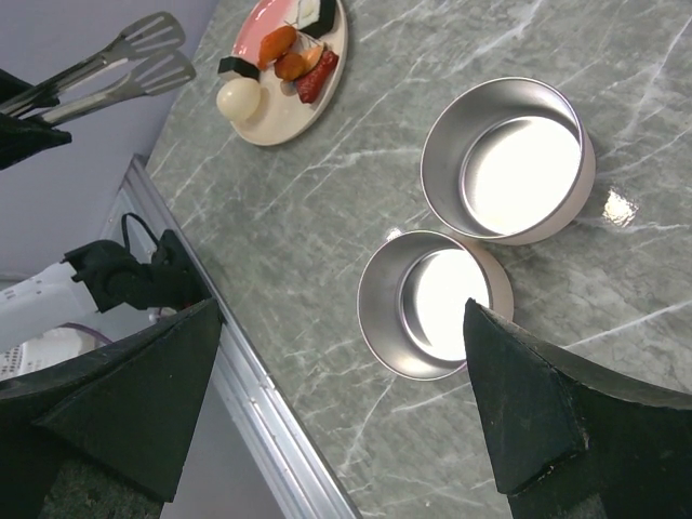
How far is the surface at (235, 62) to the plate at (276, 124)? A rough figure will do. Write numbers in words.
nine centimetres

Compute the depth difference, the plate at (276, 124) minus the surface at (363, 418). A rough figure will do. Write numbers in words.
ten centimetres

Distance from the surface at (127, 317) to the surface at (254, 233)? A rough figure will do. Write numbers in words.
thirty-five centimetres

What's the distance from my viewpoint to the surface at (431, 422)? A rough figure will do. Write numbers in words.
thirty-eight centimetres

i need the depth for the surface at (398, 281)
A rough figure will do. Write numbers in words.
thirty-nine centimetres

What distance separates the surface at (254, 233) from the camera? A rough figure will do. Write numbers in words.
fifty-five centimetres

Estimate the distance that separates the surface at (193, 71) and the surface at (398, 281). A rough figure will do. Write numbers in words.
twenty-eight centimetres

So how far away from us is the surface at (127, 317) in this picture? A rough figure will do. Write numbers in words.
seventy-three centimetres

